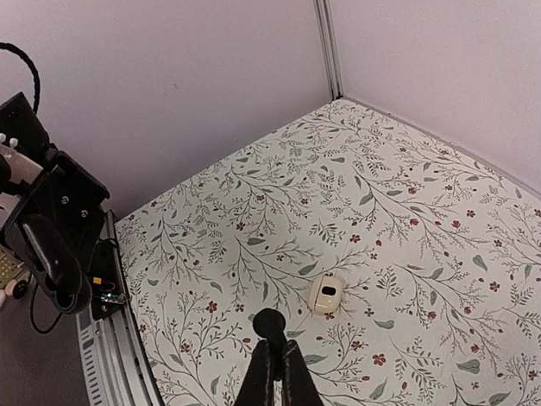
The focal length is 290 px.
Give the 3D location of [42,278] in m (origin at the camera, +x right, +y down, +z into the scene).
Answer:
(-0.143, 0.048, 0.143)

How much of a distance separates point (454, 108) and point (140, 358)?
0.75m

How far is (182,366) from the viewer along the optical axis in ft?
1.20

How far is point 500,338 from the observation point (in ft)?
0.90

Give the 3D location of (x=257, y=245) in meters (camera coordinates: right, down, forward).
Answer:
(-0.022, 0.073, 0.497)

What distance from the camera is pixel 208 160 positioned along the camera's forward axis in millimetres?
768

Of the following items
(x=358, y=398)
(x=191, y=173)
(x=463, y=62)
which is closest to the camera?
(x=358, y=398)

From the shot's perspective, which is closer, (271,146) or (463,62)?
(463,62)

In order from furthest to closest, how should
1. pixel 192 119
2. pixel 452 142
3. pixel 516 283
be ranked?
1. pixel 192 119
2. pixel 452 142
3. pixel 516 283

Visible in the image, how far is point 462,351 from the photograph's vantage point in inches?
11.20

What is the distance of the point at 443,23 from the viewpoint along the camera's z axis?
1.400 feet

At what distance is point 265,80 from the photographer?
28.81 inches

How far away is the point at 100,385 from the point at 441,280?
21.62 inches

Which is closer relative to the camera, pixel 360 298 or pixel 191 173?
pixel 360 298

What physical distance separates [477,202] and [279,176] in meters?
0.40

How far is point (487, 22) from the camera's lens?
34.4 centimetres

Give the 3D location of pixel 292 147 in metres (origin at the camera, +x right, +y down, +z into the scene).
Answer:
(0.052, -0.130, 0.678)

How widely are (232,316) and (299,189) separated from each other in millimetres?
275

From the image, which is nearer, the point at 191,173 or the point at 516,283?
the point at 516,283

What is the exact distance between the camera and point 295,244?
1.573ft

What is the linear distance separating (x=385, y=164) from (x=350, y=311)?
0.32 meters

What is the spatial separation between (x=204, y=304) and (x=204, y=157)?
1.415 feet

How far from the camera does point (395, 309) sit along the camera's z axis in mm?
356
